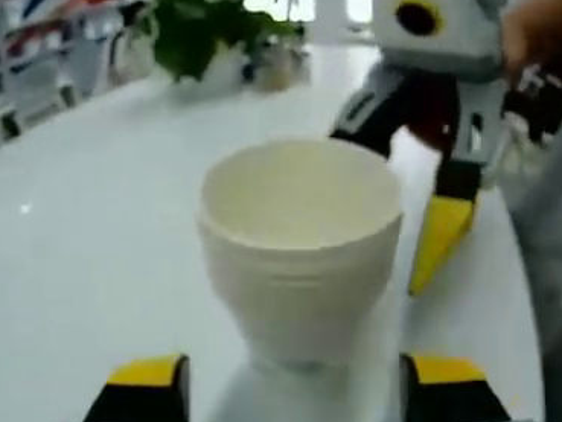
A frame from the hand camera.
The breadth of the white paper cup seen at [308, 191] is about 2.5 in.
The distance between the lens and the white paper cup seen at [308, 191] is 4.9 in.
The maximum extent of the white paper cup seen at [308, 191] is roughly 3.6 in.
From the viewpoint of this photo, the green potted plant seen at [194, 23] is 21.5 in away.
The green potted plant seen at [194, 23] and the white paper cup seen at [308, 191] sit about 23.7 in from each other.
